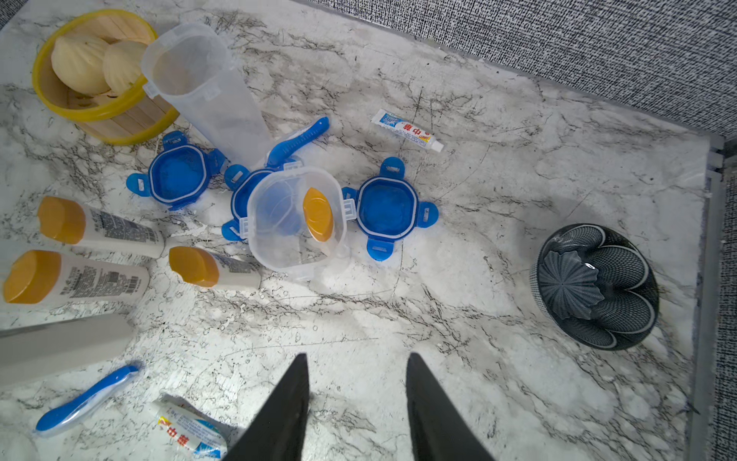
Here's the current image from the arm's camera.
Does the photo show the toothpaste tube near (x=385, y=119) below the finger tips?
No.
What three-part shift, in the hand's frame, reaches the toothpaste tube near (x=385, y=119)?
Right by 35 millimeters, up by 46 millimeters, forward by 342 millimeters.
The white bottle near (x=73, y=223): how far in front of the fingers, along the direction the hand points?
142 millimeters.
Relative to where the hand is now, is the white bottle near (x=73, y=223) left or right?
Left.
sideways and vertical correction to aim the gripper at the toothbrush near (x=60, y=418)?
Left by 321 millimeters, down by 210 millimeters.
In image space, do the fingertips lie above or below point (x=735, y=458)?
Above.
